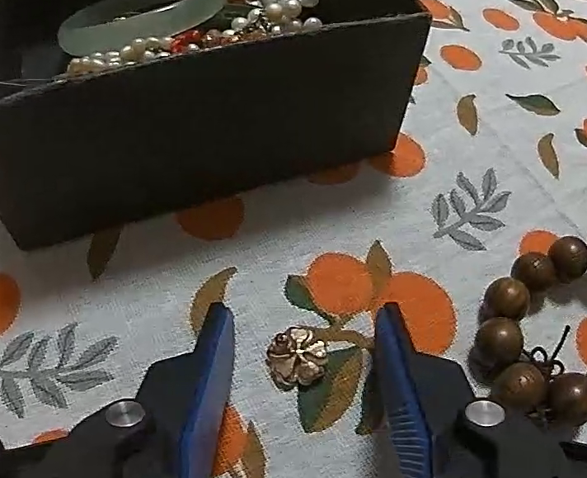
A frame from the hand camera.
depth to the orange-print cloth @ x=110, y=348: 5.0 in
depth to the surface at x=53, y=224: 5.3 in
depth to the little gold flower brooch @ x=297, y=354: 5.0 in
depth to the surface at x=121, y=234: 5.8 in
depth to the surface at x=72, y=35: 6.7 in
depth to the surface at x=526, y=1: 9.8 in
